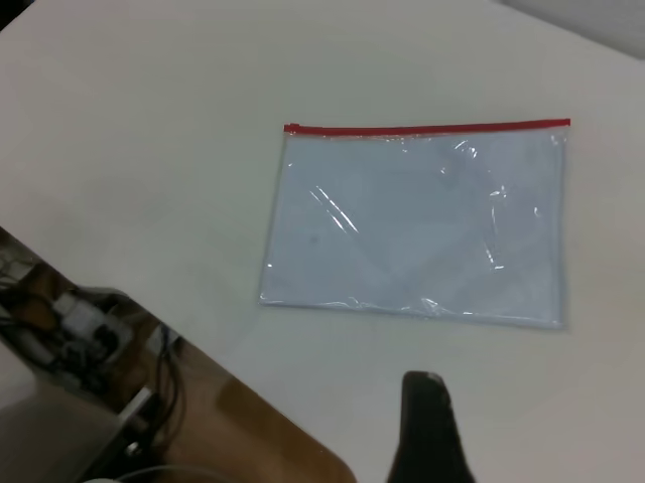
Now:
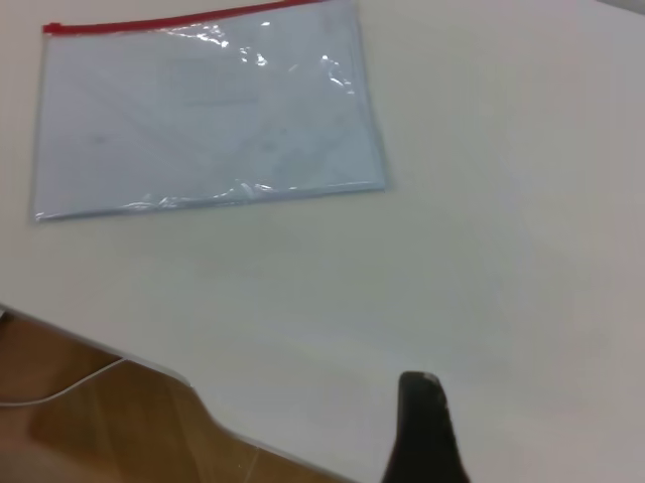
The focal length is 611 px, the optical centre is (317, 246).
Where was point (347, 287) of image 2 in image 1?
[502, 420]
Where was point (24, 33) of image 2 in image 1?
[272, 132]
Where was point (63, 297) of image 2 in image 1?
[271, 372]
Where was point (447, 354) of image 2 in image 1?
out of view
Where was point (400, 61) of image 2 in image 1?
[598, 201]
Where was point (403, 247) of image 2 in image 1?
[563, 393]
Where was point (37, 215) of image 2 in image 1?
[261, 299]
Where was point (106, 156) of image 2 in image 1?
[319, 255]
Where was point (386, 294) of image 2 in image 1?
[537, 436]
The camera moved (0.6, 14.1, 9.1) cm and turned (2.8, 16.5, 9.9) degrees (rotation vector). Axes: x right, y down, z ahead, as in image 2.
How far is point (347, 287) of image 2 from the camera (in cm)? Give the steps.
Match in image 1: (502, 420)
Lens distortion: small
Corrected for the turn = (502, 420) rotated by (-2.8, -16.5, -9.9) degrees = (351, 425)
Disparity in y = 425 - 287 = 138 px
Pixels from centre = 425 - 246 = 179 px
Depth = (focal length * move down - pixels from centre * move ahead) / disparity = (611 * 14.1 - 179 * 9.1) / 138 = (8615.1 - 1628.9) / 138 = 6986.2 / 138 = 50.6 cm
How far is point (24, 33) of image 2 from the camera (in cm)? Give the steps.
Match in image 1: (272, 132)
Lens distortion: small
Corrected for the turn = (272, 132) rotated by (-2.8, -16.5, -9.9) degrees = (70, 182)
Disparity in y = 182 - 33 = 149 px
Pixels from centre = 182 - 246 = -64 px
Depth = (focal length * move down - pixels from centre * move ahead) / disparity = (611 * 14.1 - (-64) * 9.1) / 149 = (8615.1 - (-582.4)) / 149 = 9197.5 / 149 = 61.7 cm
